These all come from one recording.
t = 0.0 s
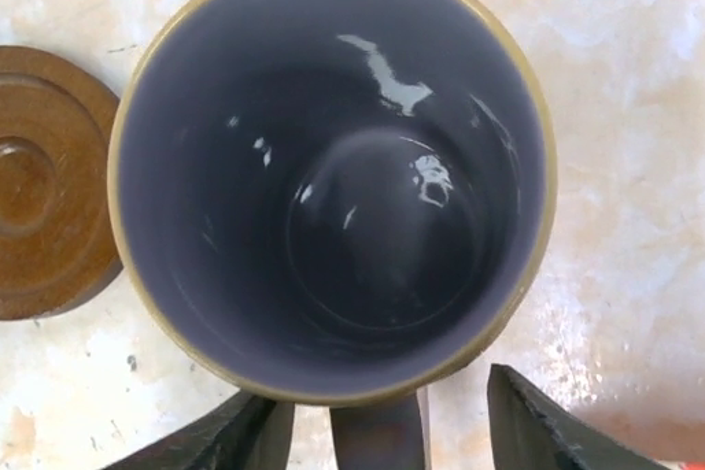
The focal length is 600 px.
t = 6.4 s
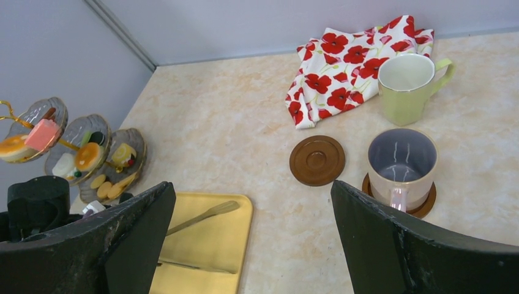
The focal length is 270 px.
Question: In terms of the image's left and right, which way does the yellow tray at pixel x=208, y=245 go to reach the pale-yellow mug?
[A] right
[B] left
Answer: [A] right

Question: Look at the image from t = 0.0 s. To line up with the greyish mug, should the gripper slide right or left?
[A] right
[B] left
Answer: [B] left

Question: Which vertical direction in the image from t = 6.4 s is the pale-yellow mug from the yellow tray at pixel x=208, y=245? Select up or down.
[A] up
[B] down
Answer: [A] up

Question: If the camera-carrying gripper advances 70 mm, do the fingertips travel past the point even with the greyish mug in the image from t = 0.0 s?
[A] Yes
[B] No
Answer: [A] Yes

